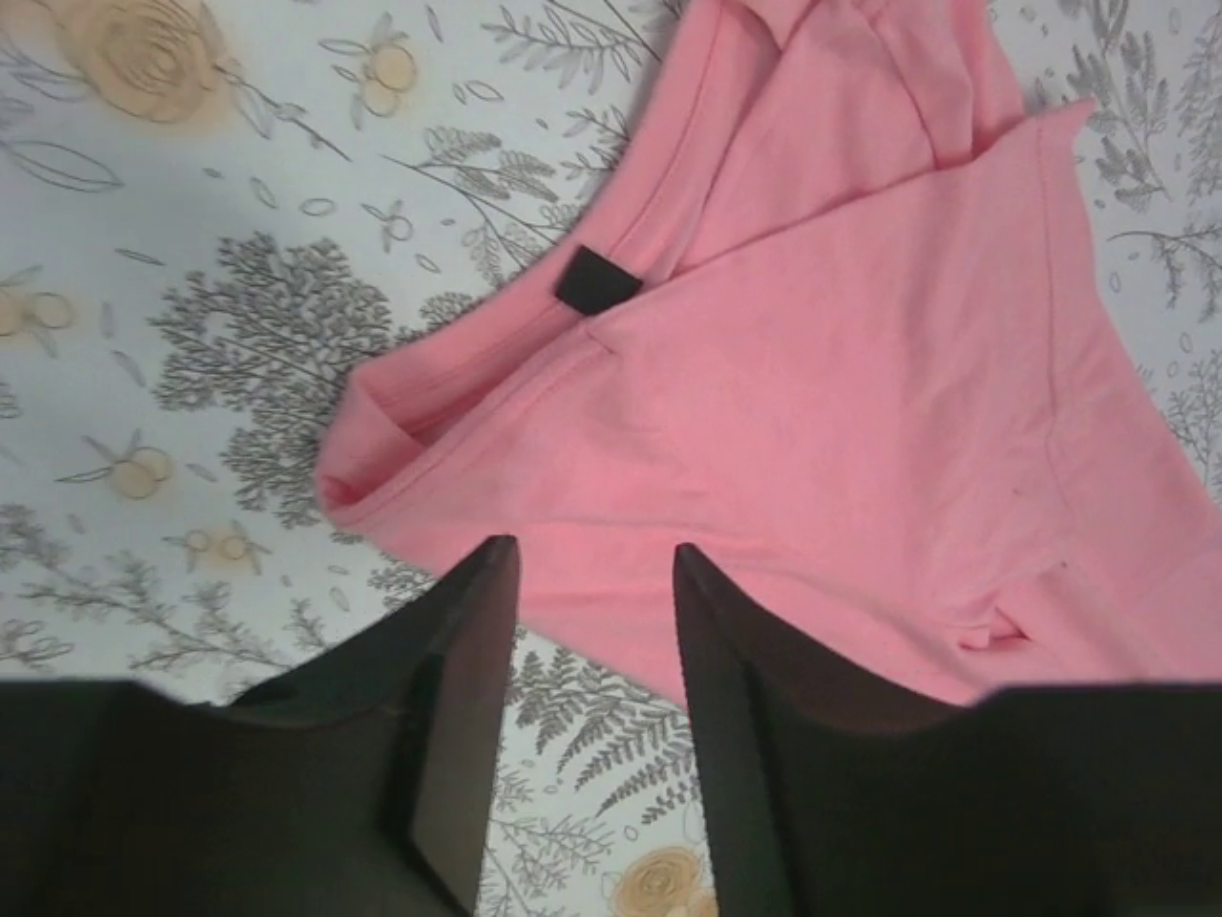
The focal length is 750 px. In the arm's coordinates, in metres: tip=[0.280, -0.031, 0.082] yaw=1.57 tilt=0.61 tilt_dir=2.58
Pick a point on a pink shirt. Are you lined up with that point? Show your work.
Pink shirt: at (863, 386)
Spot straight below the gripper: (516, 461)
Error right in the image: about 0.126 m
Error up in the image: about 0.005 m
Image right, in the arm's axes = (cos(yaw), sin(yaw)) = (cos(1.57), sin(1.57)) = (0.001, 1.000)
Image up, in the arm's axes = (-sin(yaw), cos(yaw)) = (-1.000, 0.001)
Move = error right * image right + error up * image up = 0.126 * (0.001, 1.000) + 0.005 * (-1.000, 0.001) = (-0.005, 0.126) m
Goal = tip + move = (0.280, -0.031) + (-0.005, 0.126) = (0.275, 0.095) m
Length of the move = sqrt((-0.005)^2 + 0.126^2) = 0.126 m
Lined up (within 0.02 m)? 0.126 >= 0.02, so no
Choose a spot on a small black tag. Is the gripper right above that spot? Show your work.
Small black tag: at (596, 285)
Spot straight below the gripper: (516, 461)
Error right in the image: about 0.028 m
Error up in the image: about 0.043 m
Image right, in the arm's axes = (cos(yaw), sin(yaw)) = (cos(1.57), sin(1.57)) = (0.001, 1.000)
Image up, in the arm's axes = (-sin(yaw), cos(yaw)) = (-1.000, 0.001)
Move = error right * image right + error up * image up = 0.028 * (0.001, 1.000) + 0.043 * (-1.000, 0.001) = (-0.043, 0.028) m
Goal = tip + move = (0.280, -0.031) + (-0.043, 0.028) = (0.237, -0.003) m
Length of the move = sqrt((-0.043)^2 + 0.028^2) = 0.051 m
Lined up (within 0.02 m)? 0.051 >= 0.02, so no
